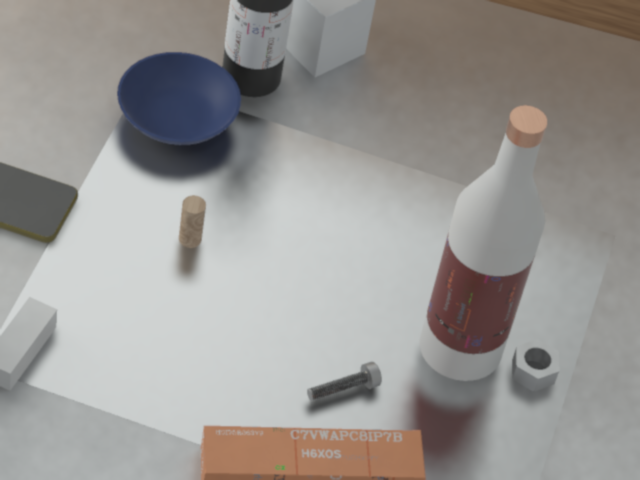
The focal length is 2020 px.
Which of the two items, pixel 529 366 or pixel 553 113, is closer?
pixel 529 366

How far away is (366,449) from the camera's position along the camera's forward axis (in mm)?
1696

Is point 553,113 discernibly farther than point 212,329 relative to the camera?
Yes

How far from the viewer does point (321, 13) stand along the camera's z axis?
77.06 inches

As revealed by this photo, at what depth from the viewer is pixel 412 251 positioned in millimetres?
1888

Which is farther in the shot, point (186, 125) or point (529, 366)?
point (186, 125)

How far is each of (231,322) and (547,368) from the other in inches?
11.21

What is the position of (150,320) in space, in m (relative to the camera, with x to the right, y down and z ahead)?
(-0.151, 0.072, 1.798)

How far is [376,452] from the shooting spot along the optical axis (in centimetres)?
169.5

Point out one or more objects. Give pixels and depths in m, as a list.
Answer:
- cylinder [192, 221]: 1.829 m
- block [24, 339]: 1.736 m

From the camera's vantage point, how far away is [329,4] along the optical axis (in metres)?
1.966

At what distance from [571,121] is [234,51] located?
0.348m

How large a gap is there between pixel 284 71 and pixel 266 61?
6.6 centimetres

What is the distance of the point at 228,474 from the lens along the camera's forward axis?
1.664m

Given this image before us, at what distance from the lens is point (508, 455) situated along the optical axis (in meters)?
1.753

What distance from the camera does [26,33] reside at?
2007 mm

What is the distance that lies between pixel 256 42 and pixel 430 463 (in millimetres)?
456

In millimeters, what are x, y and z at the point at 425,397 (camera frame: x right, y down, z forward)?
(93, 139, 1782)
